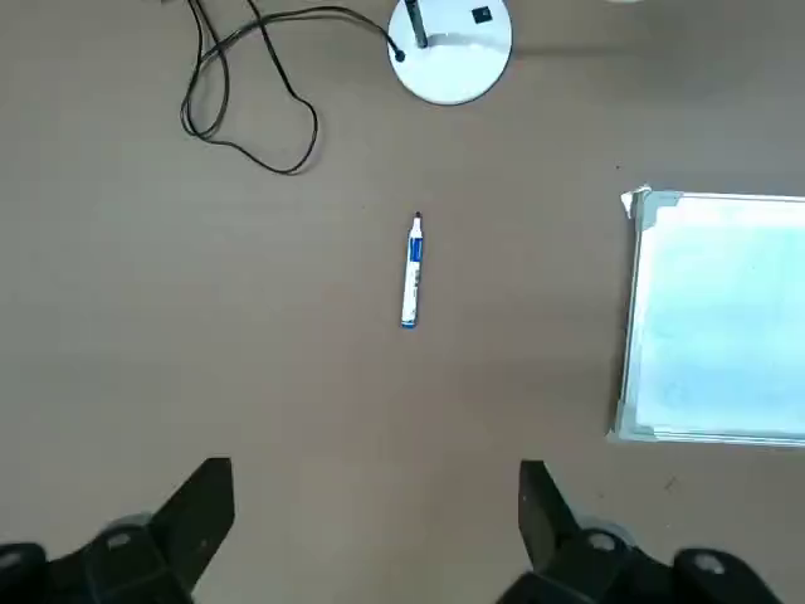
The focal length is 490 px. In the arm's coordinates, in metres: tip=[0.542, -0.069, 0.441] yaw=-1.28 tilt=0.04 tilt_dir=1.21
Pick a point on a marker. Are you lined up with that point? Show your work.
Marker: pixel (415, 235)
Going straight down, the gripper lands at: (414, 313)
Offset right in the image: about 0.001 m
Offset up in the image: about 0.091 m
Image right, in the arm's axes = (cos(yaw), sin(yaw)) = (cos(-1.28), sin(-1.28)) = (0.287, -0.958)
Image up, in the arm's axes = (-sin(yaw), cos(yaw)) = (0.958, 0.287)
Move = offset right * image right + offset up * image up = 0.001 * (0.287, -0.958) + 0.091 * (0.958, 0.287) = (0.087, 0.025) m
New position = tip + move = (0.542, -0.069) + (0.087, 0.025) = (0.629, -0.044) m
Distance to move = sqrt(0.087^2 + 0.025^2) = 0.091 m
Lined up (within 0.02 m)? 0.091 >= 0.02, so no
